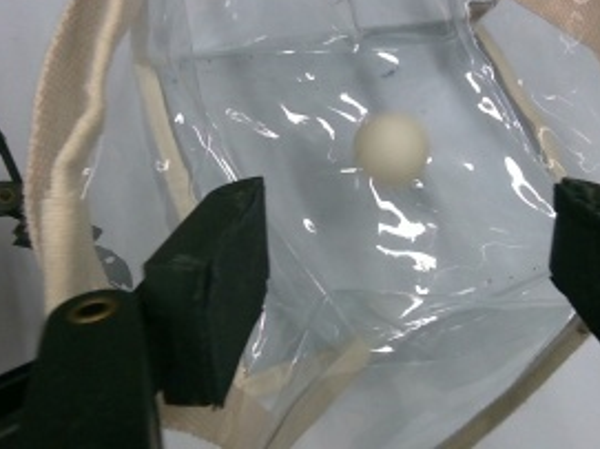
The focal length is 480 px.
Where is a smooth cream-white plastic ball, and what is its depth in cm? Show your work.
Position in the image: (390, 144)
Endpoints: (355, 149), (428, 149)
Size in pixels = 428 - 355 = 73 px
True size ≈ 4.9 cm
Depth = focal length × true size / size in pixels = 480 × 4.9 / 73 = 32.2 cm
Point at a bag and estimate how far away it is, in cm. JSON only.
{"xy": [490, 38], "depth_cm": 37.0}
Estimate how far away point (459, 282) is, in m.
0.29
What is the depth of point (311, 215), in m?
0.28
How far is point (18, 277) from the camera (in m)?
0.23
